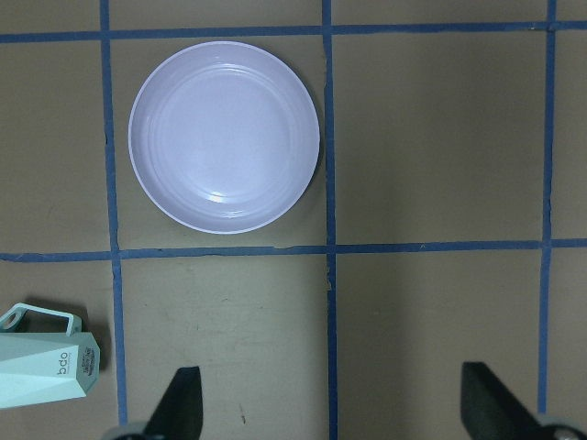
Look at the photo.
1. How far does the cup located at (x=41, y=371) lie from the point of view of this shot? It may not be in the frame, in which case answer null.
The cup located at (x=41, y=371) sits about 41.9 cm away.
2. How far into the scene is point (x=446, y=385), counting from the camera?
The camera is 48.9 cm from point (x=446, y=385).
